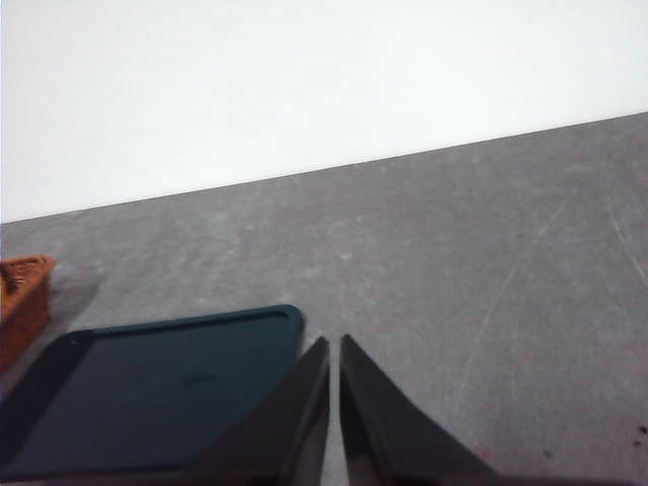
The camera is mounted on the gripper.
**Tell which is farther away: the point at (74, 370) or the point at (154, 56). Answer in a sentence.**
Comparing the point at (74, 370) with the point at (154, 56), the object at greater depth is the point at (154, 56).

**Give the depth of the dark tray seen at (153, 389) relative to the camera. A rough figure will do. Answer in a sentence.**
The depth at the dark tray seen at (153, 389) is 39 centimeters.

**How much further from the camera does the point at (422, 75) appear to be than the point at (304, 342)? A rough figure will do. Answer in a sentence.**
In this image, the point at (422, 75) is behind the point at (304, 342) by roughly 27 centimeters.

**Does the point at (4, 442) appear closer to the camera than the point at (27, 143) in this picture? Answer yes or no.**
Yes

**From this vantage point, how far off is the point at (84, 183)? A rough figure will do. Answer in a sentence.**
The point at (84, 183) is at a depth of 79 centimeters.

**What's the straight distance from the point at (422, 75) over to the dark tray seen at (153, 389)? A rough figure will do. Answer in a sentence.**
The point at (422, 75) and the dark tray seen at (153, 389) sit about 55 centimeters from each other.

